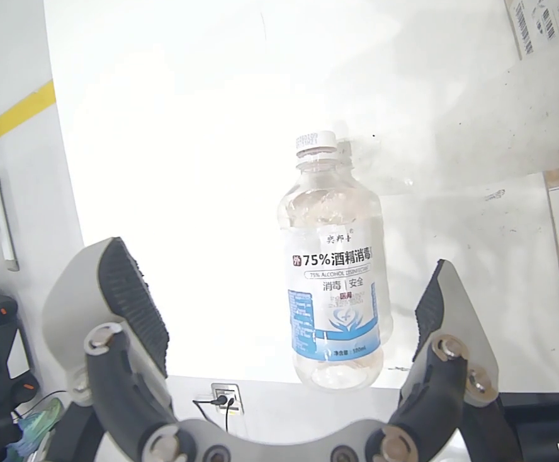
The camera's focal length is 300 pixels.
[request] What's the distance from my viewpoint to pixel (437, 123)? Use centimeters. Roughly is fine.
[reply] I'd say 21 centimeters.
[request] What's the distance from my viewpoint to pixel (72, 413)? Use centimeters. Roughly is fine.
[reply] I'd say 8 centimeters.
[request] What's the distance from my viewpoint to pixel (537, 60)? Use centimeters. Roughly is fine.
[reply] I'd say 17 centimeters.
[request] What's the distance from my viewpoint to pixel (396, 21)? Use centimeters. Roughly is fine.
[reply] I'd say 22 centimeters.
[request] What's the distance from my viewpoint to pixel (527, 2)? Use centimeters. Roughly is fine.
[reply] I'd say 16 centimeters.
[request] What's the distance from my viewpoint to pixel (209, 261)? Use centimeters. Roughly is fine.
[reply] I'd say 30 centimeters.
